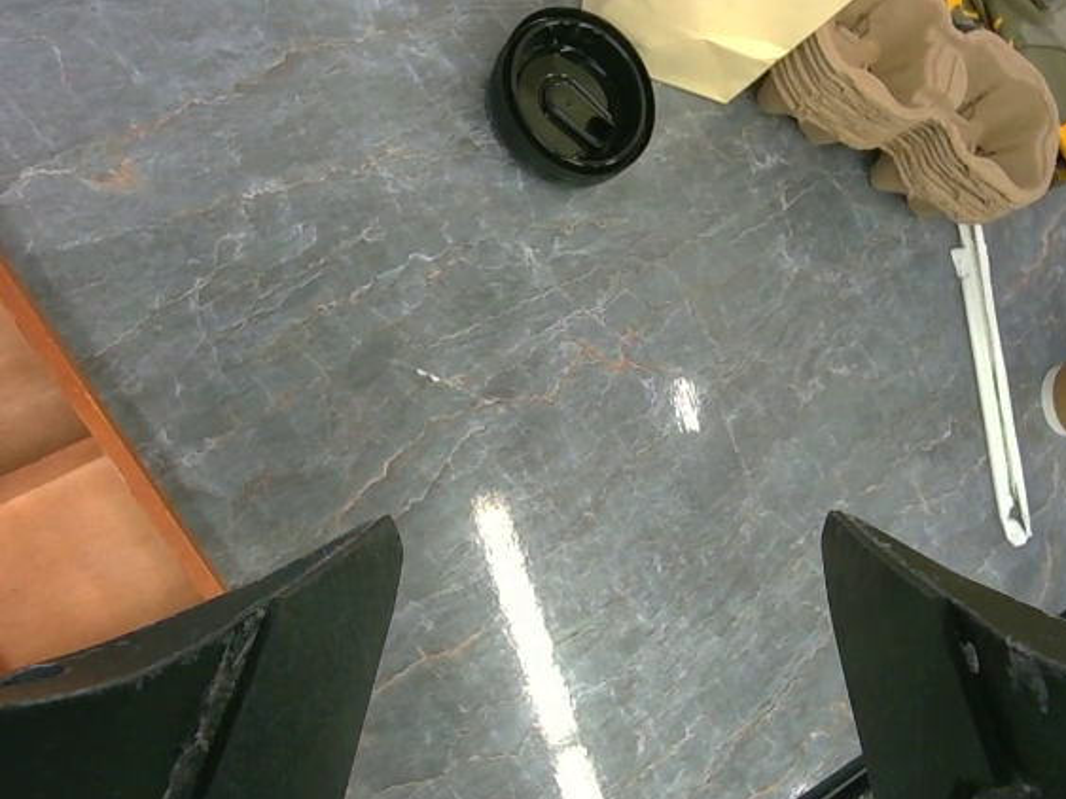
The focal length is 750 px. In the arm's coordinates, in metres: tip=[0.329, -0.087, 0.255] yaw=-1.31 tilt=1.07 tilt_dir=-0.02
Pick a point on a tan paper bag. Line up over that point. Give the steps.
Tan paper bag: at (709, 38)
Where the gripper would land: (394, 534)
Gap right in the image ≈ 0.152 m
Gap up in the image ≈ 0.274 m
Image right, in the arm's axes = (cos(yaw), sin(yaw)) = (cos(-1.31), sin(-1.31)) = (0.258, -0.966)
Image up, in the arm's axes = (-sin(yaw), cos(yaw)) = (0.966, 0.258)
Move = gap right × image right + gap up × image up = 0.152 × (0.258, -0.966) + 0.274 × (0.966, 0.258) = (0.304, -0.076) m
New position = tip + move = (0.329, -0.087) + (0.304, -0.076) = (0.633, -0.163) m
Length of the move = √(0.304² + (-0.076)²) = 0.313 m
Lined up to begin with (within 0.02 m)? 0.313 ≥ 0.02, so no
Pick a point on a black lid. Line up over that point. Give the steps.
Black lid: at (570, 88)
Where the gripper would land: (394, 534)
Gap right in the image ≈ 0.083 m
Gap up in the image ≈ 0.245 m
Image right, in the arm's axes = (cos(yaw), sin(yaw)) = (cos(-1.31), sin(-1.31)) = (0.258, -0.966)
Image up, in the arm's axes = (-sin(yaw), cos(yaw)) = (0.966, 0.258)
Move = gap right × image right + gap up × image up = 0.083 × (0.258, -0.966) + 0.245 × (0.966, 0.258) = (0.258, -0.017) m
New position = tip + move = (0.329, -0.087) + (0.258, -0.017) = (0.587, -0.104) m
Length of the move = √(0.258² + (-0.017)²) = 0.259 m
Lined up to begin with (within 0.02 m)? 0.259 ≥ 0.02, so no
